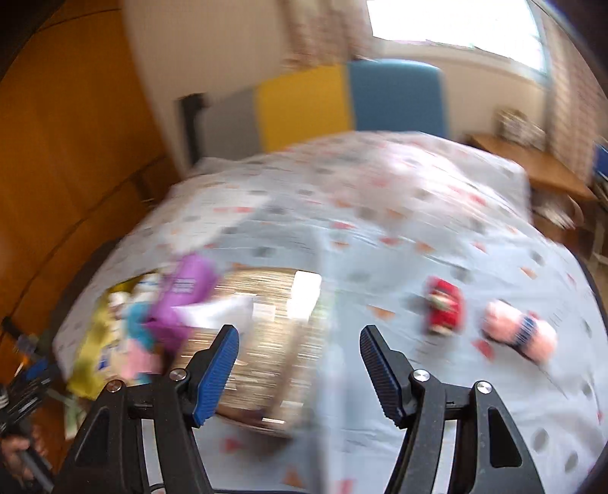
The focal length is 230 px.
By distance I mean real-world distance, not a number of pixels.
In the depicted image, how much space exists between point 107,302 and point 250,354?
1.429 feet

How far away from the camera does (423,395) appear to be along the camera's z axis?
6.1 cm

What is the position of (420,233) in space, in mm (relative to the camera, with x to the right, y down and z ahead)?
(198, -51, 341)

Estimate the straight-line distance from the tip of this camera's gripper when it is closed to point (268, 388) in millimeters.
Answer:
73

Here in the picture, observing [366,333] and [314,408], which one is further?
[314,408]

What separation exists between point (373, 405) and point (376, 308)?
0.133 m

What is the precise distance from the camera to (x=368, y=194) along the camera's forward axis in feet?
1.625

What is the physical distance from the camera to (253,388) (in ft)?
0.538

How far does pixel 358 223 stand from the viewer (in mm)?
458

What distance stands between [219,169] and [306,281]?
910 mm

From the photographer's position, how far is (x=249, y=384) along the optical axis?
166 millimetres

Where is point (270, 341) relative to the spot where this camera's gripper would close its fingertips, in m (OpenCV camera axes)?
(-0.025, 0.028, 0.063)

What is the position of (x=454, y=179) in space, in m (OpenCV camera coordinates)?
(0.346, -0.191, 0.410)

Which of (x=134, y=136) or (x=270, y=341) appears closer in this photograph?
(x=270, y=341)

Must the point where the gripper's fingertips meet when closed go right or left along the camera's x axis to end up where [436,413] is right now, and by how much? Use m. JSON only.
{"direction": "right", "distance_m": 0.041}

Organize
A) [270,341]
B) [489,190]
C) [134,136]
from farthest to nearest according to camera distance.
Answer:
[134,136]
[489,190]
[270,341]

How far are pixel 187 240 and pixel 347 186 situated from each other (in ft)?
1.382

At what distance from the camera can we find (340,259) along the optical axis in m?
0.377

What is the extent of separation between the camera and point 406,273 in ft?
1.081

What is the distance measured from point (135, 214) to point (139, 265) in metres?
0.870

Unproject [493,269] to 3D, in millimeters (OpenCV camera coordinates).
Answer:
(320, 7, 285)

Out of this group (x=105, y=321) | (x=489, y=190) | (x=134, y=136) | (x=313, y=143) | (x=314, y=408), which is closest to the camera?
(x=314, y=408)

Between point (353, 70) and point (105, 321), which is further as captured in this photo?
point (353, 70)

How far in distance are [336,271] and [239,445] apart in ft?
0.932

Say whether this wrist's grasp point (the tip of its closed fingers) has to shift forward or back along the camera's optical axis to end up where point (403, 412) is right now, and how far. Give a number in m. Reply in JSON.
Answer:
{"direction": "back", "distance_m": 0.072}

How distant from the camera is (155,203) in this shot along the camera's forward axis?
127.6 cm

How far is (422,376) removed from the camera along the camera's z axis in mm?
69
